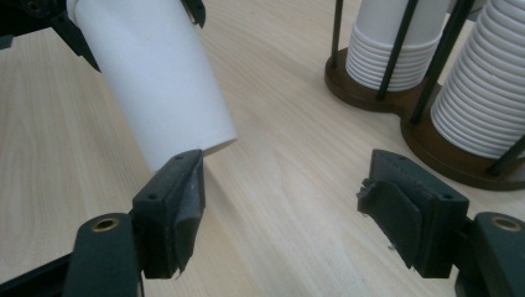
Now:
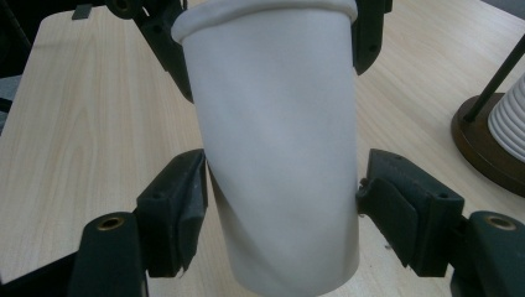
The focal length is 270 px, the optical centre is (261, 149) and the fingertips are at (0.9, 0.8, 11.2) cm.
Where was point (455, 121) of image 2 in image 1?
[323, 70]
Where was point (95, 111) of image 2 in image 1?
[31, 120]
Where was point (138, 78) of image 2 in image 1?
[67, 86]
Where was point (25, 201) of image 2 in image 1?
out of view
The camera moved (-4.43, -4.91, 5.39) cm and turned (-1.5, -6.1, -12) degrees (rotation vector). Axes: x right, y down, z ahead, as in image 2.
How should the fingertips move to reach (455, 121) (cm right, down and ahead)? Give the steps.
Match in image 1: (323, 70)
Lens distortion: small
Without the rotation = (323, 70) rotated by (1.5, 6.1, 12) degrees = (371, 78)
Shift in x = 371 - 455 = -84 px
Pixels from centre = 371 - 261 = 110 px
Depth = (focal length × move right - pixels from centre × move ahead) / shift = (270 × (-4.43) - 110 × 5.39) / (-84) = (-1196.1 - 592.9) / (-84) = -1789 / (-84) = 21.3 cm
Right of the camera ≈ 15.5 cm
Down from the camera ≈ -2.2 cm
From the fingertips = (right, down, depth) - fingertips = (15.5, -2.2, 21.3) - (0.9, 0.8, 11.2) = (14.6, -3.0, 10.1) cm
Would the fingertips close on that exact spot? no
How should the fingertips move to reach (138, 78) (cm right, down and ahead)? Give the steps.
Match in image 1: (67, 86)
Lens distortion: small
Without the rotation = (67, 86) rotated by (1.5, 6.1, 12) degrees = (123, 49)
Shift in y = 49 - 78 = -29 px
Pixels from centre = 49 - 149 = -100 px
Depth = (focal length × move down - pixels from centre × move ahead) / shift = (270 × (-4.91) - (-100) × 5.39) / (-29) = (-1325.7 - (-539)) / (-29) = -786.7 / (-29) = 27.1 cm
Right of the camera ≈ -12.5 cm
Down from the camera ≈ -7.1 cm
From the fingertips = (right, down, depth) - fingertips = (-12.5, -7.1, 27.1) - (0.9, 0.8, 11.2) = (-13.4, -7.9, 15.9) cm
Would the fingertips close on that exact spot? no
